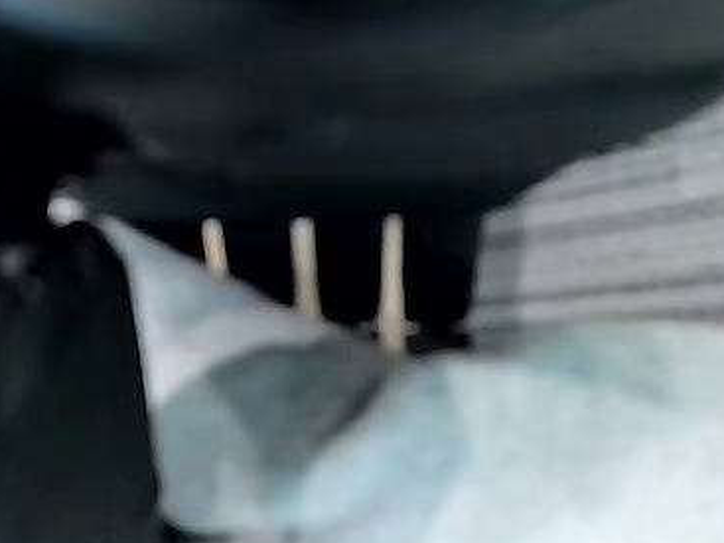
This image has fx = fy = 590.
1. Report the depth value at point x=464, y=476.
4.7 inches
2. If I'm looking through this camera, how far away is point x=32, y=297?
2.7 inches
3. What is the distance between point x=464, y=476 and point x=691, y=463, measured point to point?
1.8 inches
4. How far back from the lens is point x=346, y=182?
2.9 inches
5. What distance is point x=148, y=328 from the camera at?
5.0 inches
6. Say the depth of point x=691, y=463.
4.6 inches
7. Estimate the camera's range to point x=28, y=510.
2.8 inches
